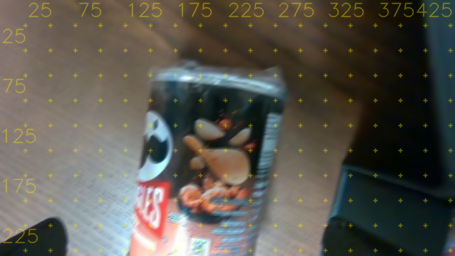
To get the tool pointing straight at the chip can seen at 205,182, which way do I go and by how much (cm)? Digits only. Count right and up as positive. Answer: [0.6, 0.9]
